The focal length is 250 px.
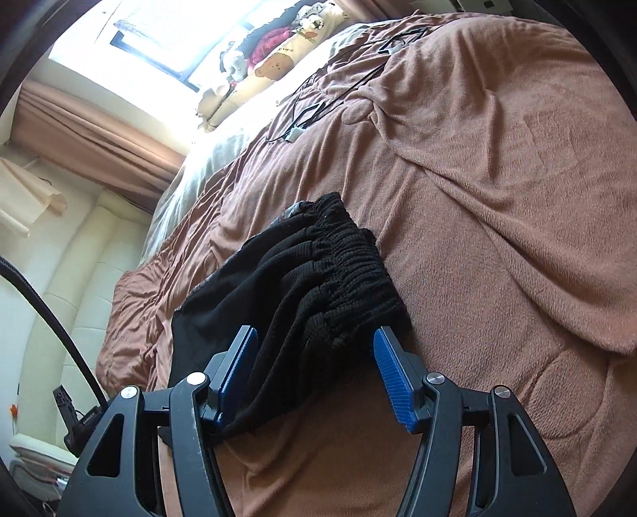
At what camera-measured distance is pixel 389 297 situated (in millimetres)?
159

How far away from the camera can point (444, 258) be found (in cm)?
16.5

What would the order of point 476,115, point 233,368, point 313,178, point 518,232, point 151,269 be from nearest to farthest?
point 233,368, point 518,232, point 476,115, point 313,178, point 151,269

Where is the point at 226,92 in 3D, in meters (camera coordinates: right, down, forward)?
(-0.467, -0.941, 0.985)

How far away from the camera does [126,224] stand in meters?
1.234

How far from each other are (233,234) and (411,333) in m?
0.378

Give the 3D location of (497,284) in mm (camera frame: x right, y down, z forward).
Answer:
(111, 5, 130)

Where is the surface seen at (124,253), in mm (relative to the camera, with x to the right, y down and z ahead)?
(-1100, -129, 1137)

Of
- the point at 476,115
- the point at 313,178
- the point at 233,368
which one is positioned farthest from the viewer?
the point at 313,178

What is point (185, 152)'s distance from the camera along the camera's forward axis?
1.218 m

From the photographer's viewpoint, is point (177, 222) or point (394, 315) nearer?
point (394, 315)

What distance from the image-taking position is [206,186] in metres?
0.743

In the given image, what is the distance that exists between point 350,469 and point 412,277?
0.150m

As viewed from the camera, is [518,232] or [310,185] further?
[310,185]

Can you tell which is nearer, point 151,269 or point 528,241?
point 528,241

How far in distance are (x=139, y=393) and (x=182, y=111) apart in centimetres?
172.0

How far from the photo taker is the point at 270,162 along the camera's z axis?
448 mm

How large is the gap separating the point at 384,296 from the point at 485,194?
0.108m

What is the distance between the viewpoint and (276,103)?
70.4 cm

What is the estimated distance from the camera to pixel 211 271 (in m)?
0.474

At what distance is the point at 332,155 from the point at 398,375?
0.303 meters

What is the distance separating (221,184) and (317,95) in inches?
16.03

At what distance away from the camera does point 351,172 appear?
28.0 cm
